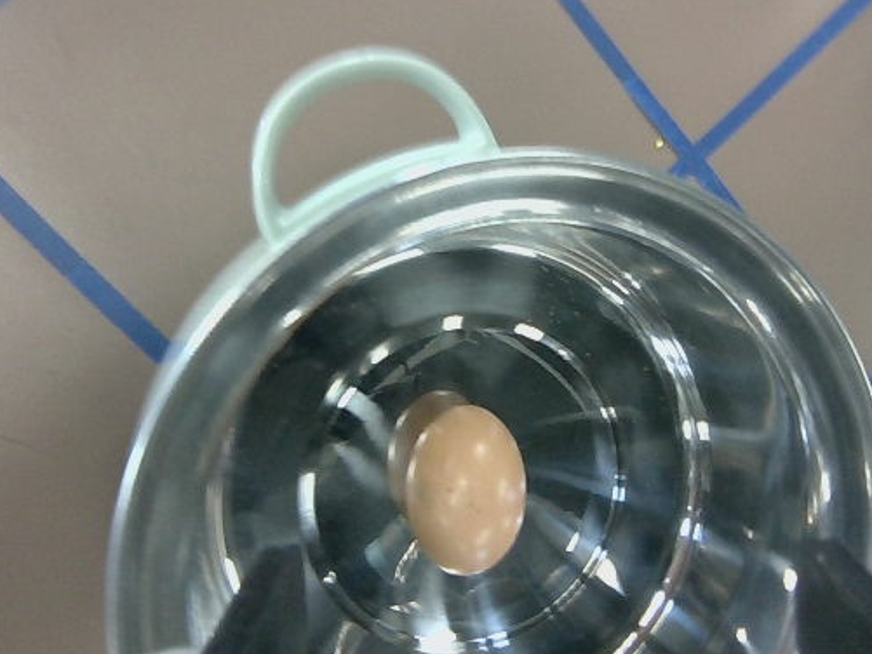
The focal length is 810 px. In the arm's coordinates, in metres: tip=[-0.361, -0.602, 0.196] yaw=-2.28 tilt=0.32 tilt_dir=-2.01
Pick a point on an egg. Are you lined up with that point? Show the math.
Egg: pixel (455, 461)
Going straight down, the gripper lands at: (393, 418)
Gap right in the image ≈ 0.013 m
Gap up in the image ≈ -0.007 m
Image right, in the arm's axes = (cos(yaw), sin(yaw)) = (cos(-2.28), sin(-2.28)) = (-0.651, -0.759)
Image up, in the arm's axes = (-sin(yaw), cos(yaw)) = (0.759, -0.651)
Move = gap right · image right + gap up · image up = 0.013 · (-0.651, -0.759) + (-0.007) · (0.759, -0.651) = (-0.014, -0.005) m
Target = tip + move = (-0.361, -0.602) + (-0.014, -0.005) = (-0.375, -0.607) m
Length of the move = √((-0.014)² + (-0.005)²) = 0.015 m
Lined up (within 0.02 m)? 0.015 < 0.02, so yes
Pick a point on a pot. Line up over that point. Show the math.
Pot: pixel (676, 381)
Going straight down, the gripper lands at: (393, 418)
Gap right in the image ≈ 0.108 m
Gap up in the image ≈ 0.011 m
Image right, in the arm's axes = (cos(yaw), sin(yaw)) = (cos(-2.28), sin(-2.28)) = (-0.651, -0.759)
Image up, in the arm's axes = (-sin(yaw), cos(yaw)) = (0.759, -0.651)
Move = gap right · image right + gap up · image up = 0.108 · (-0.651, -0.759) + 0.011 · (0.759, -0.651) = (-0.062, -0.089) m
Target = tip + move = (-0.361, -0.602) + (-0.062, -0.089) = (-0.423, -0.691) m
Length of the move = √((-0.062)² + (-0.089)²) = 0.108 m
Already lined up (within 0.02 m)? 0.108 ≥ 0.02, so no
